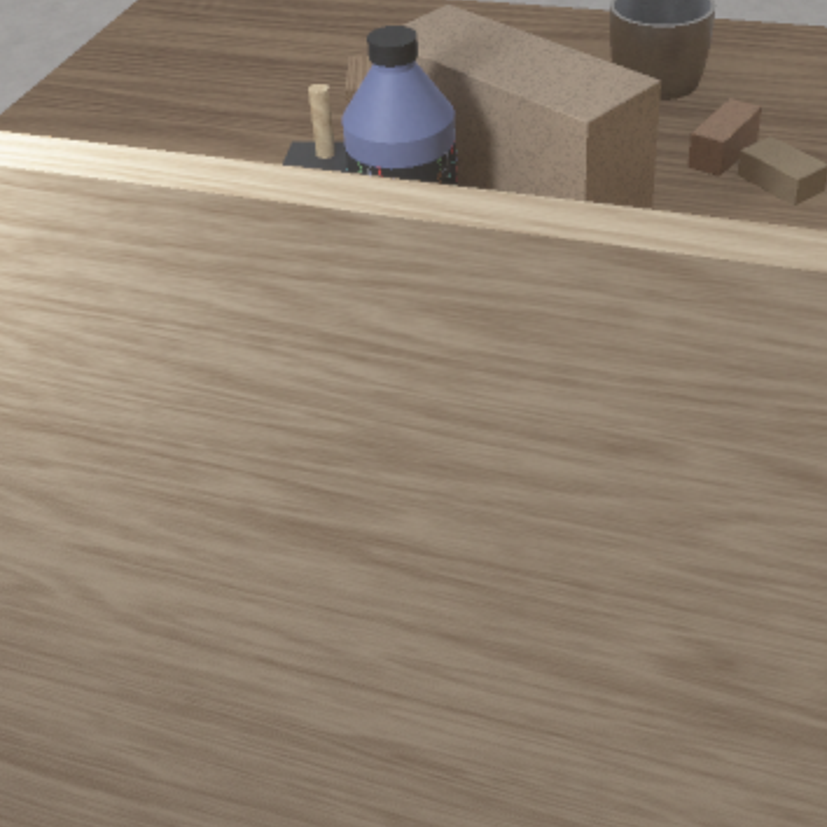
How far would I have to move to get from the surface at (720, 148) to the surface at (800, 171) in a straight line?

6.0 centimeters

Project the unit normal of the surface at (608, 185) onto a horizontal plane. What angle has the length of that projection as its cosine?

0°

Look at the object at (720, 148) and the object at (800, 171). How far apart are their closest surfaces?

1.0 centimeters

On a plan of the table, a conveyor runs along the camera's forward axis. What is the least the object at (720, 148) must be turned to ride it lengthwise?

41°

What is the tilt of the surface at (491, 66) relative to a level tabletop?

0°

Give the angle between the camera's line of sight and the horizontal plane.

42°

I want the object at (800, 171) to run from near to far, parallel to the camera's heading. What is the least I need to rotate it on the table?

31°

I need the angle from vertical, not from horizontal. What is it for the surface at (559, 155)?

0°

